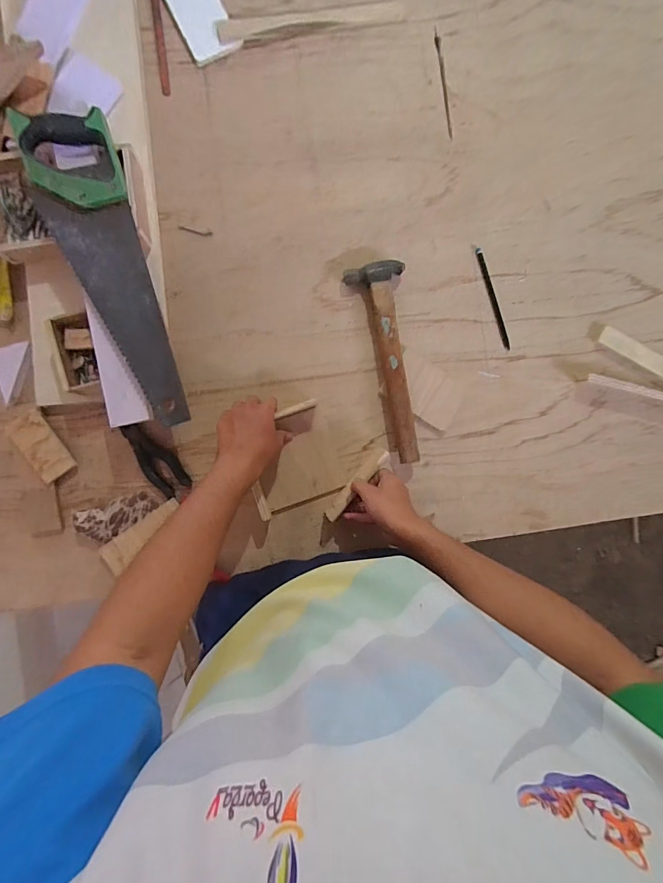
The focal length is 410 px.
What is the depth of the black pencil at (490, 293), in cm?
64.9
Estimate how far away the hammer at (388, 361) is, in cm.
62.2
